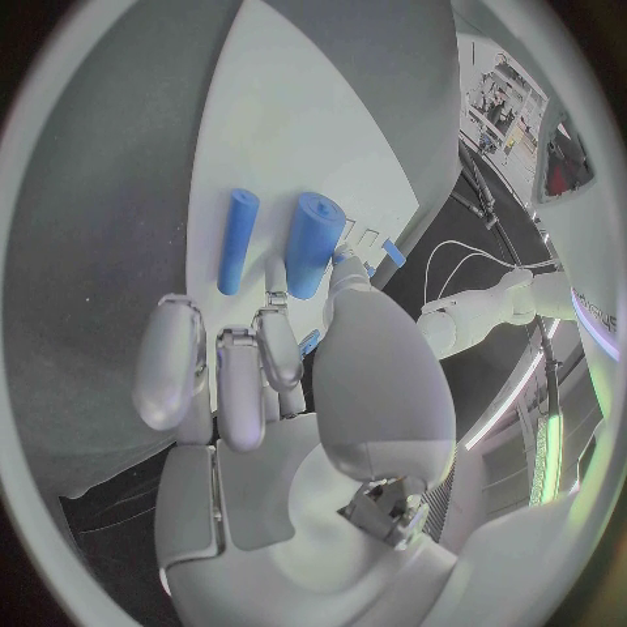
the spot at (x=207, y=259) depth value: 3.4 inches.
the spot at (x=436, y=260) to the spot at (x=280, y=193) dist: 30.6 inches.
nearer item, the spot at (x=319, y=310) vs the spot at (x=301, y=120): The spot at (x=301, y=120).
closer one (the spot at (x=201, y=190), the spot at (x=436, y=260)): The spot at (x=201, y=190).
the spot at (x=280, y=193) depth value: 3.6 inches.
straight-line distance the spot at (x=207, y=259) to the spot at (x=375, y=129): 5.4 inches.
